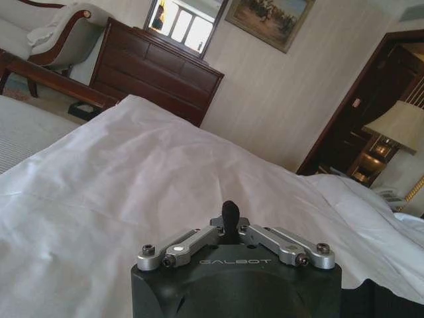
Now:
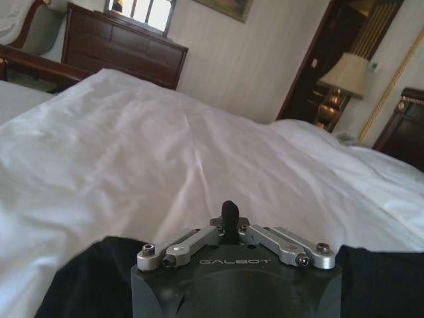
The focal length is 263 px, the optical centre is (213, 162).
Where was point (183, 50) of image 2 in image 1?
[218, 75]
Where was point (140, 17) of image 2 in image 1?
[178, 37]
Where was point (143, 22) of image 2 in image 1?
[180, 42]
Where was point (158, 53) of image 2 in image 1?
[191, 76]
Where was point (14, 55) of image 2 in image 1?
[34, 73]
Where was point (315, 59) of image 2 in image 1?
[358, 100]
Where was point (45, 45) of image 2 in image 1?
[79, 56]
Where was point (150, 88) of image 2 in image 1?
[178, 127]
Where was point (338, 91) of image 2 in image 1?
[386, 142]
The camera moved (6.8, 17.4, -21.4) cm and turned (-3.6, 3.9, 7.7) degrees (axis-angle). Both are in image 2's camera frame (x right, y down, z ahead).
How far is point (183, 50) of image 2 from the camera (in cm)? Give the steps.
Same point in image 1: (218, 75)
Lens distortion: small
Corrected for the turn = (218, 75) rotated by (3.6, -3.9, -7.7) degrees = (187, 57)
Shift in y = 57 - 50 = 7 px, too small to triangulate
Estimated depth ≈ 274.8 cm
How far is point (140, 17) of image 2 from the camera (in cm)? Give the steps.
Same point in image 1: (178, 37)
Lens distortion: small
Corrected for the turn = (178, 37) rotated by (3.6, -3.9, -7.7) degrees = (140, 22)
Shift in y = 22 - 17 = 5 px, too small to triangulate
Estimated depth ≈ 291.6 cm
